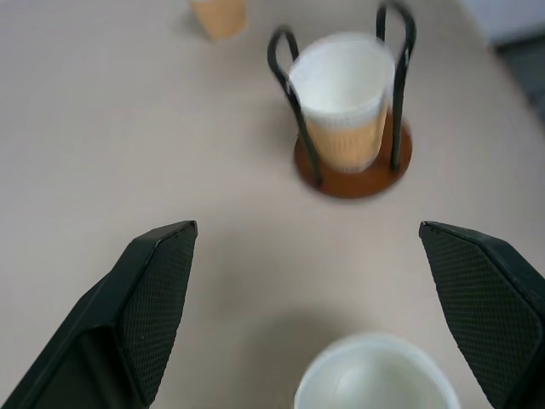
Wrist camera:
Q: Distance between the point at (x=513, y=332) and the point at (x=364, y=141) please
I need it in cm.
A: 19.8 centimeters
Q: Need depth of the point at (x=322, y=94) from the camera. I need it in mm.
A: 240 millimeters
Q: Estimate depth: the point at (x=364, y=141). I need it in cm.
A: 24.6 centimeters
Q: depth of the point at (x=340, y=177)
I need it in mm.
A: 291 millimeters
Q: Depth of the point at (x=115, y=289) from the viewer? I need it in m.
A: 0.064 meters
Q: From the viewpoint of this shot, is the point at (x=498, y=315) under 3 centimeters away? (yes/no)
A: No
